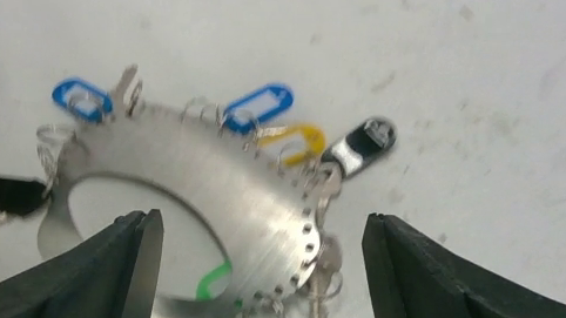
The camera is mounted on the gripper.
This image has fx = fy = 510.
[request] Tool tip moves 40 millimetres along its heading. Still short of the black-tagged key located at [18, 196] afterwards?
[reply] Yes
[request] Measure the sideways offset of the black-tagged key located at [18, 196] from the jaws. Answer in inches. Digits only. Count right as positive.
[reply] -5.6
